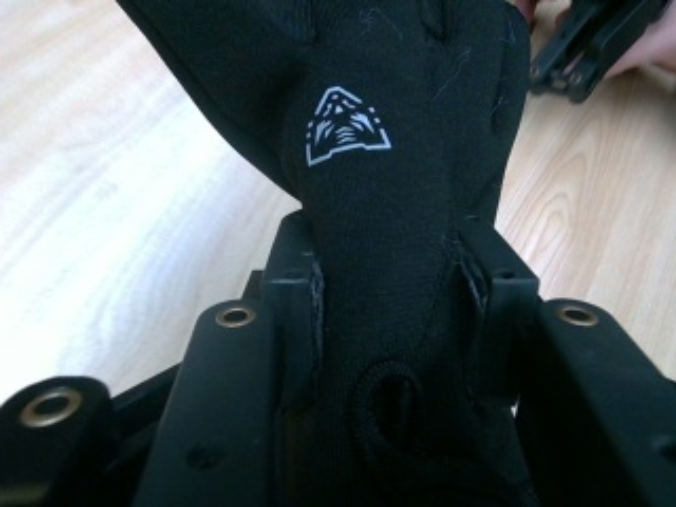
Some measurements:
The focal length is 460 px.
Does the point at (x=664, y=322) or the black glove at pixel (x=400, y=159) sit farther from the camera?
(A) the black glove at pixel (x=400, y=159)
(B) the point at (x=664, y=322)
(B)
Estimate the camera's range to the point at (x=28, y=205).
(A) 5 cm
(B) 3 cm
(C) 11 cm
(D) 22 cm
(D)
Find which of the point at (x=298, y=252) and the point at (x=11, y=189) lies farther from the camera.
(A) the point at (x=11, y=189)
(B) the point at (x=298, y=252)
(A)
